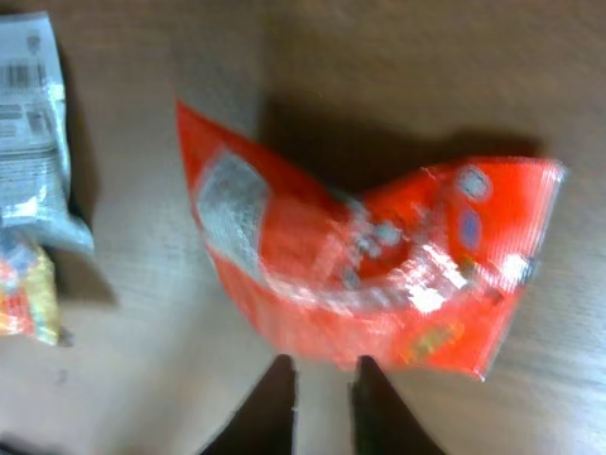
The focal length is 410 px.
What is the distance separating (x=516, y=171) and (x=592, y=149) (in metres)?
0.026

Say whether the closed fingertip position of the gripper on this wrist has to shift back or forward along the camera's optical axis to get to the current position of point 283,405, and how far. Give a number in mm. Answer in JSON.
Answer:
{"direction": "back", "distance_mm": 21}

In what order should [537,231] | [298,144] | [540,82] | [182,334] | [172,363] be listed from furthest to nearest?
[172,363], [182,334], [298,144], [537,231], [540,82]

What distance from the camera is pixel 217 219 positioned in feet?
0.503

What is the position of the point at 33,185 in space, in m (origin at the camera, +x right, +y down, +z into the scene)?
(-0.153, -0.024, 0.239)

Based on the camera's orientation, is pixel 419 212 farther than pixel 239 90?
No

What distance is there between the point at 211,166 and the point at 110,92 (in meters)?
0.106

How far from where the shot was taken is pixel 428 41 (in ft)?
0.469

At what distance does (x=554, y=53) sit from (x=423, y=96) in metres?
0.044

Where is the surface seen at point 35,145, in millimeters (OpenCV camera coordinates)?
(-147, -45, 231)

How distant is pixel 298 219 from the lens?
5.72 inches

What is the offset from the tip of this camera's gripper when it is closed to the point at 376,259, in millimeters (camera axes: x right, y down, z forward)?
(22, -23, 52)

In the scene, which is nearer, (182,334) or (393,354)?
(393,354)

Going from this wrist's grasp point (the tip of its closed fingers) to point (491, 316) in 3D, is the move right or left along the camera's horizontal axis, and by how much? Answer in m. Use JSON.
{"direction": "right", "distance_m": 0.070}

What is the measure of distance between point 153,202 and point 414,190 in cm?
16.1

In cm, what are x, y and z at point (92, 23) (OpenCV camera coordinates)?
(-10.3, -10.0, 20.4)

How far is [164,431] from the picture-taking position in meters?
0.381

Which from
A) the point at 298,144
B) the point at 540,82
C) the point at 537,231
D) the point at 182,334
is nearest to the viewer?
the point at 540,82

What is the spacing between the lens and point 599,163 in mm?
137

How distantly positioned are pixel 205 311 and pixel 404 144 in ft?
0.570

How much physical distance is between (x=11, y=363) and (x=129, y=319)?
0.251 metres

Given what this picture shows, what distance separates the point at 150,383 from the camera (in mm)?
349

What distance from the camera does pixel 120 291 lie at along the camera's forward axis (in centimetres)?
30.3

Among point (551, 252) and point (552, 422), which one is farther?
point (552, 422)

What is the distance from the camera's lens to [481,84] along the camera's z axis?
0.464 feet

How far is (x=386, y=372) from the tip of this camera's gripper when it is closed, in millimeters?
143

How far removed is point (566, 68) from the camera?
12.9 centimetres
